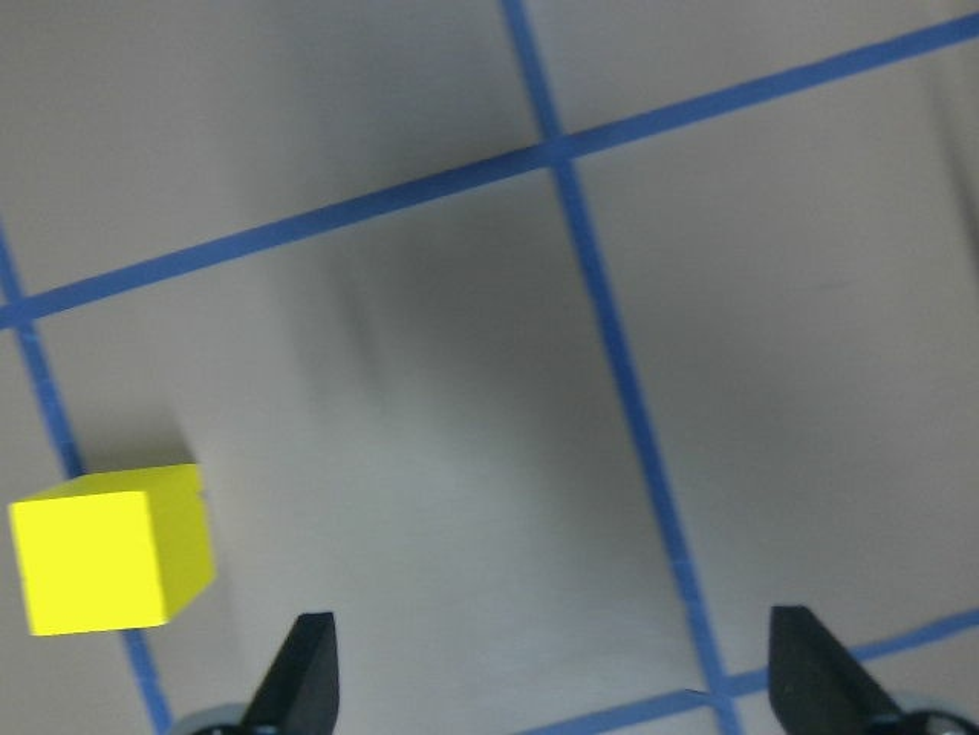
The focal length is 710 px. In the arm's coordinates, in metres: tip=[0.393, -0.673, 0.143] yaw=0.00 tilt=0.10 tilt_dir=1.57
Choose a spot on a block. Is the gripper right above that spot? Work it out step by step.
Block: at (113, 544)
Where the gripper would land: (525, 499)
Gap right in the picture ≈ -0.150 m
Gap up in the picture ≈ -0.004 m
Picture right, in the arm's axes = (cos(yaw), sin(yaw)) = (cos(0.00), sin(0.00)) = (1.000, 0.000)
Picture up, in the arm's axes = (-sin(yaw), cos(yaw)) = (0.000, 1.000)
Move = gap right · picture right + gap up · picture up = -0.150 · (1.000, 0.000) + (-0.004) · (0.000, 1.000) = (-0.150, -0.004) m
New position = tip + move = (0.393, -0.673) + (-0.150, -0.004) = (0.243, -0.677) m
Distance to move = √((-0.150)² + (-0.004)²) = 0.150 m
Lined up (within 0.02 m)? 0.150 ≥ 0.02, so no
